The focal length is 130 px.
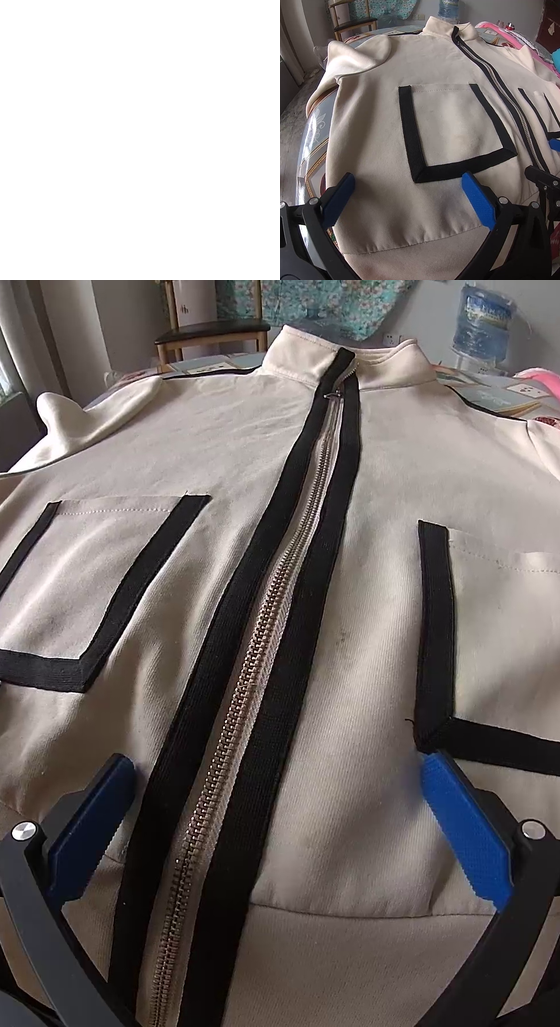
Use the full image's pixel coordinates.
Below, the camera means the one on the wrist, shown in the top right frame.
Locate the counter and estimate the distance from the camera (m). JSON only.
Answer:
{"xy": [314, 133], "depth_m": 0.133}

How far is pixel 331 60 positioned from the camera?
224mm

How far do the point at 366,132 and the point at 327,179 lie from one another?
0.202 ft

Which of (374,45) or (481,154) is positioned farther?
(374,45)

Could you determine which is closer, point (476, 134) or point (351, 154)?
point (351, 154)

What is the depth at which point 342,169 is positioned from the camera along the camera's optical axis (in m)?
0.102

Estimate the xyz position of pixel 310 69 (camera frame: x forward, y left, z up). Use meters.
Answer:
(1.005, 1.275, 0.839)

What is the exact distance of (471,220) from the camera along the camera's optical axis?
0.093m

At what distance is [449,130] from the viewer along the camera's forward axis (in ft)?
0.452

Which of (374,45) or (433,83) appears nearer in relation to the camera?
(433,83)

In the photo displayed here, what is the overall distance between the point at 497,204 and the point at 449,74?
0.616 ft

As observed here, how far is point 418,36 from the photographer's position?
28.5 centimetres

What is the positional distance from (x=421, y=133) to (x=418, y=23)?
2001mm

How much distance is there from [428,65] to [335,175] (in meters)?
0.207

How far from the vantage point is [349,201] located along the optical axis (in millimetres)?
92

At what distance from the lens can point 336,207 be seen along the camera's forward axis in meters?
0.068

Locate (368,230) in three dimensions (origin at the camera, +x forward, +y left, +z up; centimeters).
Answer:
(8.3, 3.9, -7.3)

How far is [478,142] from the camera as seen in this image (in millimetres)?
131
